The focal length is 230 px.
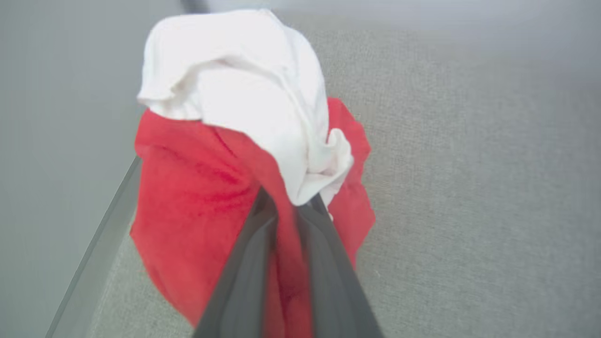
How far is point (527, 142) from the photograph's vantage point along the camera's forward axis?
213 mm

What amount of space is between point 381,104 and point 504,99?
13.3 cm

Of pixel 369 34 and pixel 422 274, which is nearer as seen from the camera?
pixel 422 274

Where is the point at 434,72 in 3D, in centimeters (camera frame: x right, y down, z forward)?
(14.7, -9.8, 24.8)

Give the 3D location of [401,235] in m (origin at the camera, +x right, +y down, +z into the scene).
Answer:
(0.083, 0.061, 0.186)

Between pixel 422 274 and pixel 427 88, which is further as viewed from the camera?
pixel 427 88

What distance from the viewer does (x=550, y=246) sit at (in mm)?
178

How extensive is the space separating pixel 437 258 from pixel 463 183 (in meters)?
0.070

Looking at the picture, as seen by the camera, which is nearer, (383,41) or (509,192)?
(509,192)

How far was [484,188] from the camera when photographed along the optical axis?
0.196 metres

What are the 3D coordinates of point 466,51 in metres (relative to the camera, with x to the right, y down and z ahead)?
(0.196, -0.129, 0.264)

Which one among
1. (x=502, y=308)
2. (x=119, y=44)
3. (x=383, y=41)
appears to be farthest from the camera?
(x=119, y=44)

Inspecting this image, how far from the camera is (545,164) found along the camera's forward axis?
0.204 metres

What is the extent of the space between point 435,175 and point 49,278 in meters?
0.603

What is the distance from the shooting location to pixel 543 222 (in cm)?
18.5

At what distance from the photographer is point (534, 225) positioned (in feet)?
0.604

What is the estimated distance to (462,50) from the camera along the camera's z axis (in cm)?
26.4

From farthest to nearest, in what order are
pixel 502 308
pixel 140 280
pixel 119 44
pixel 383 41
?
pixel 119 44 → pixel 383 41 → pixel 140 280 → pixel 502 308

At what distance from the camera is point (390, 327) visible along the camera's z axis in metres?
0.166

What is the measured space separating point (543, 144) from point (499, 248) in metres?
0.120

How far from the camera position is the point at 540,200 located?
19.1 cm

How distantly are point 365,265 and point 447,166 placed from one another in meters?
0.115

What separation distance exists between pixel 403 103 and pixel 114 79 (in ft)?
1.515
